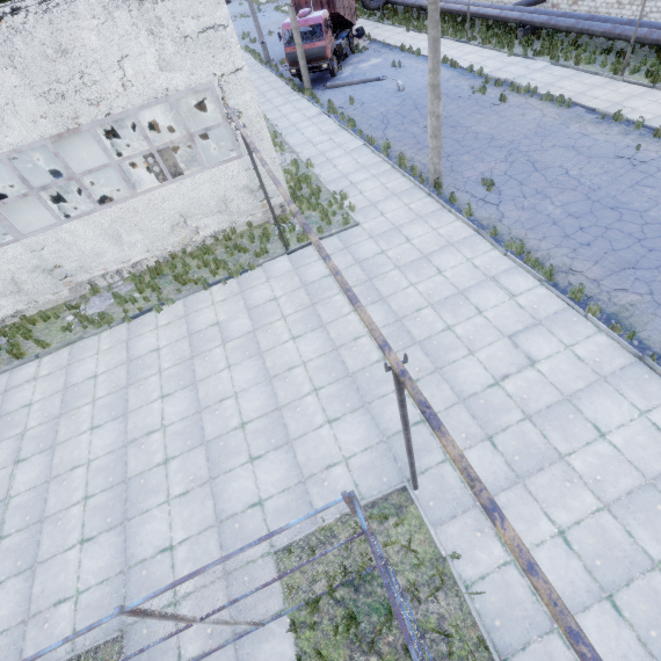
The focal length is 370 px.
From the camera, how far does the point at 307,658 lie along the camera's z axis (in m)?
6.37

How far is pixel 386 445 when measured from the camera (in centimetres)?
833

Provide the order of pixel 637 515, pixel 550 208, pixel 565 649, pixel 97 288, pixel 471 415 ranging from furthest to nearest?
1. pixel 97 288
2. pixel 550 208
3. pixel 471 415
4. pixel 637 515
5. pixel 565 649

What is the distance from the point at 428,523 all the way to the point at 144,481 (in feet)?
21.8

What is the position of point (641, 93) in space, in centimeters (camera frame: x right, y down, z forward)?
(1390, -1059, 1572)

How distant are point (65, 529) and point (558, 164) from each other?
18983 mm

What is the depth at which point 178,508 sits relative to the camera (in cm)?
854

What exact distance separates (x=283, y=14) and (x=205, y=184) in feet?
162

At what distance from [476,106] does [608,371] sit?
16119 mm

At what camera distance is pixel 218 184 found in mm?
13956

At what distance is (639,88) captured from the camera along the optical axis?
16017 mm

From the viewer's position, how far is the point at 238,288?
13112 millimetres

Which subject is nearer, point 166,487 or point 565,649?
point 565,649

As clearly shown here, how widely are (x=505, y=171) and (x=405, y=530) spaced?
529 inches

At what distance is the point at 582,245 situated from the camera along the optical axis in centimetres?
1081

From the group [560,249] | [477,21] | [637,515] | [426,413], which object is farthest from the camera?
[477,21]

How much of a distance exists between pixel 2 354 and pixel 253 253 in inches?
371

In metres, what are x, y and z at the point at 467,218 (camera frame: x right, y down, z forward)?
(4.86, -3.96, 12.79)

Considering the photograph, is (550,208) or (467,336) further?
(550,208)

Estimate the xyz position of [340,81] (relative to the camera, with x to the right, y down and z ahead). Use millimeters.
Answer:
(684, -16589, 24288)

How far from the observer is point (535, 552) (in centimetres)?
650

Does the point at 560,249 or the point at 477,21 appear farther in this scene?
the point at 477,21

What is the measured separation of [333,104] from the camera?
73.7 feet
